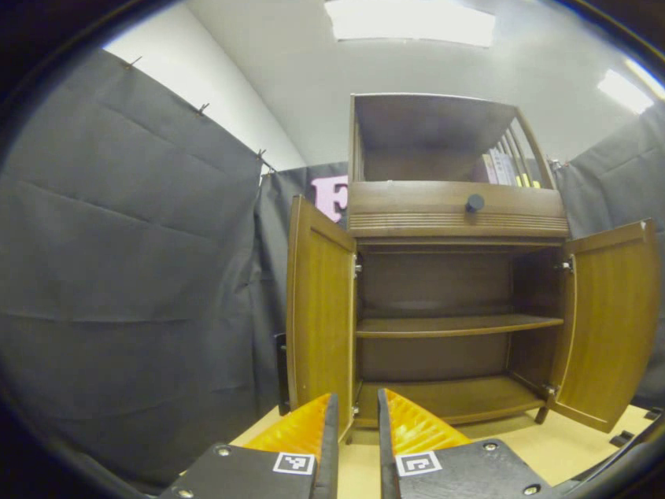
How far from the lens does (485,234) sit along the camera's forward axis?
0.888ft

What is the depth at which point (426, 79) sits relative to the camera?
0.575 meters

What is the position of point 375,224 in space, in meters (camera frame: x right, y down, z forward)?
(0.050, -0.033, 0.288)

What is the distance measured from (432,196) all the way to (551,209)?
0.628ft

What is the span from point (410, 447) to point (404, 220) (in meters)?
0.262

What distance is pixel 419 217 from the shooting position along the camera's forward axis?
0.936 feet

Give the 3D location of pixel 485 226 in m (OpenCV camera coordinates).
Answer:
(0.188, -0.036, 0.271)

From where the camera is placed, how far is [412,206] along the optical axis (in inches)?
11.34

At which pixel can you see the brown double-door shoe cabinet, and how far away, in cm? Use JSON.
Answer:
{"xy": [456, 214], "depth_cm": 28.1}

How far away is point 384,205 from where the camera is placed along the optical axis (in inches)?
11.48

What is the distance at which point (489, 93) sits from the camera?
523 mm

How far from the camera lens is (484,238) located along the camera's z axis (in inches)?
10.74

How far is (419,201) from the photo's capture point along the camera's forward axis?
28.8 centimetres
